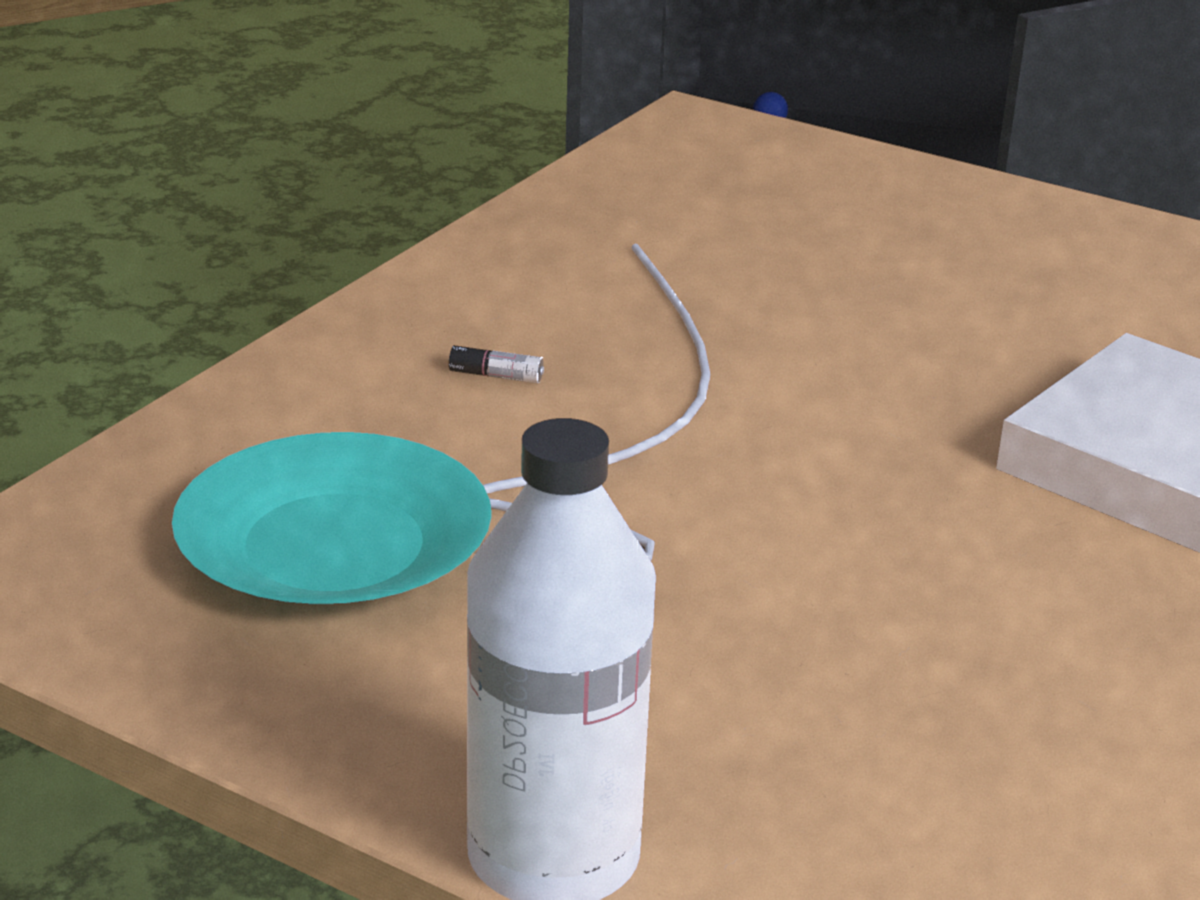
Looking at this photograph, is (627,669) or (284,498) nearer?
(627,669)

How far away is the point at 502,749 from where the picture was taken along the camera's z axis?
73.1cm

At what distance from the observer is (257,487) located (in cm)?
98.7

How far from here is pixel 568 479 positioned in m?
0.687

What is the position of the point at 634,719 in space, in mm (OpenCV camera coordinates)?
(12, 97, 735)

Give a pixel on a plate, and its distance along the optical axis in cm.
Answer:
[331, 517], 97.8 cm

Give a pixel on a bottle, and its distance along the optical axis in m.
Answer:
(558,679), 0.707 m

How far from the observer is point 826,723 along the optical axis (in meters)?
0.862

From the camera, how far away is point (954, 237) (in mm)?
1286

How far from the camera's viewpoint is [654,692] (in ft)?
2.874

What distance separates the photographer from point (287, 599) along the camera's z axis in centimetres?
89.1

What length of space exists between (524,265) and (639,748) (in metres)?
0.535

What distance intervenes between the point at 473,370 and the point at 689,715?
30.7 cm

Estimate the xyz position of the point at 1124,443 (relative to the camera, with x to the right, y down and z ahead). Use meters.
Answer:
(0.260, -0.003, 1.011)

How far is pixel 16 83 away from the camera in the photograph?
4.023 m

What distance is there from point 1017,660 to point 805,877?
0.178 m

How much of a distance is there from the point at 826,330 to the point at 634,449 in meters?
0.185

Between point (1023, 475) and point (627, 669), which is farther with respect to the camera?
point (1023, 475)

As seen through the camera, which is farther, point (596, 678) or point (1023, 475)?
point (1023, 475)
